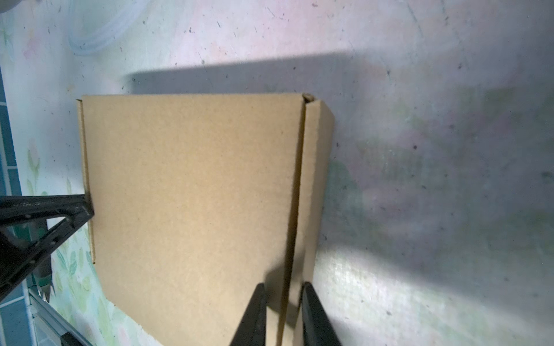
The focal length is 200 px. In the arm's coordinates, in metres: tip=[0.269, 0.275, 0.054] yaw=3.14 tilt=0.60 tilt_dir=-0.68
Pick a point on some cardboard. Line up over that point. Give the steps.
Cardboard: pixel (205, 171)
Spot straight below the gripper: (279, 292)
Offset right in the picture ~ -0.044 m
Offset up in the picture ~ 0.054 m
Picture right, in the arm's axes = (cos(yaw), sin(yaw)) = (cos(3.14), sin(3.14)) = (-1.000, 0.002)
Picture up, in the arm's axes = (-sin(yaw), cos(yaw)) = (-0.002, -1.000)
Move = offset right * picture right + offset up * picture up = -0.044 * (-1.000, 0.002) + 0.054 * (-0.002, -1.000) = (0.044, -0.054) m
Target = tip + move = (0.269, 0.275) + (0.044, -0.054) = (0.313, 0.221) m
Length of the move = sqrt(0.044**2 + (-0.054)**2) = 0.070 m
Lined up before moving (within 0.02 m)? 0.070 >= 0.02, so no
